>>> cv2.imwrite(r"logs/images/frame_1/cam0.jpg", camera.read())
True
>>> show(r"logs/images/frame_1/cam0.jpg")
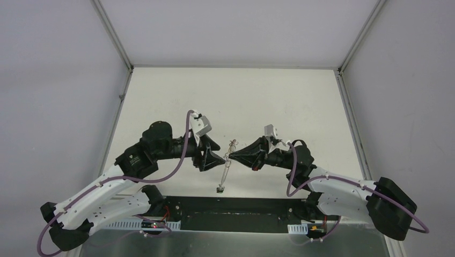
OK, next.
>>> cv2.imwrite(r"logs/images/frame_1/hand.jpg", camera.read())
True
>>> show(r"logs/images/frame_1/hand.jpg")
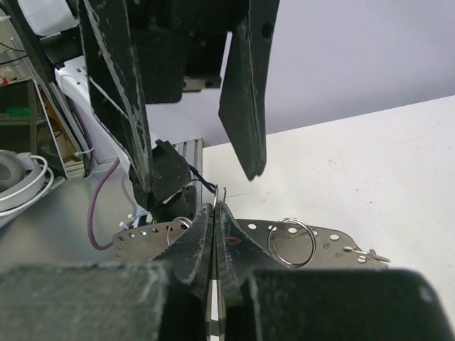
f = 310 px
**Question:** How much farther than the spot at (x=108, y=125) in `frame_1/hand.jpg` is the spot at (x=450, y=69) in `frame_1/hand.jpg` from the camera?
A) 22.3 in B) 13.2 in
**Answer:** A) 22.3 in

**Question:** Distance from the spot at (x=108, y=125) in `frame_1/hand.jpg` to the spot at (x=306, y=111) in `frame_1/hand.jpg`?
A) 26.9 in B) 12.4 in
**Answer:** A) 26.9 in

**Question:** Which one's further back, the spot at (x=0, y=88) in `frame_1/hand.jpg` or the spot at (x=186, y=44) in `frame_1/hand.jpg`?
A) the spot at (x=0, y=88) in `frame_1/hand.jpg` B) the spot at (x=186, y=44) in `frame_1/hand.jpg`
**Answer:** A) the spot at (x=0, y=88) in `frame_1/hand.jpg`

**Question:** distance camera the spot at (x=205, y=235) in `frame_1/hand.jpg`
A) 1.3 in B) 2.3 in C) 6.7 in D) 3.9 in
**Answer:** D) 3.9 in

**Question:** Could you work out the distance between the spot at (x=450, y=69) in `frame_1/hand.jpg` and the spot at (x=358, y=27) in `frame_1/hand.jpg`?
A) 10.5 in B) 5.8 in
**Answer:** A) 10.5 in

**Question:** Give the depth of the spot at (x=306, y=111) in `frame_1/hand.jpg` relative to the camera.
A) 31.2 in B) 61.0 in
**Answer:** A) 31.2 in

